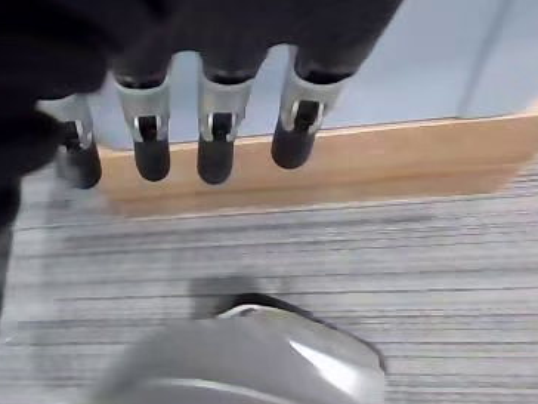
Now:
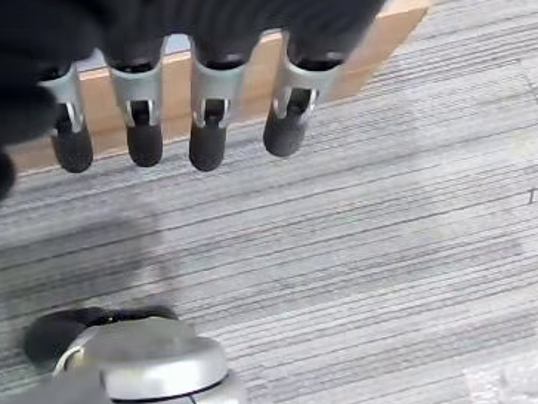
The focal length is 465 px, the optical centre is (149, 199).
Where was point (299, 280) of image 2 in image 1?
[404, 380]
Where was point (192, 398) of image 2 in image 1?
moved
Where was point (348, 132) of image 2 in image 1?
[483, 230]
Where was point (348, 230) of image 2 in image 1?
[471, 337]
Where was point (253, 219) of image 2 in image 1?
[359, 303]
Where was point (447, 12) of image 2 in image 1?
out of view
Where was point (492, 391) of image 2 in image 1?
out of view
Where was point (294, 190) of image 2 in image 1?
[411, 281]
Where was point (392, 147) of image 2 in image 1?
out of view
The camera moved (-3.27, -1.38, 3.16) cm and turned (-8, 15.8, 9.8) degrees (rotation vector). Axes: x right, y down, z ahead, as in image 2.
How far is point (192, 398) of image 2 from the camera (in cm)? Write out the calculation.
Same point in image 1: it moved, so can't triangulate
Depth ≈ 25.3 cm
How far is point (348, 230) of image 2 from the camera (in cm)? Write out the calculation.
Same point in image 1: (471, 337)
Lens distortion: small
Without the rotation = (471, 337) rotated by (8, -15.8, -9.8) degrees = (314, 218)
Parallax in x = 314 - 348 = -34 px
Pixels from centre = 314 - 149 = 165 px
Depth = (focal length * move right - pixels from centre * move ahead) / parallax = (465 * (-3.27) - 165 * 3.16) / (-34) = (-1520.55 - 521.4) / (-34) = -2041.95 / (-34) = 60.1 cm
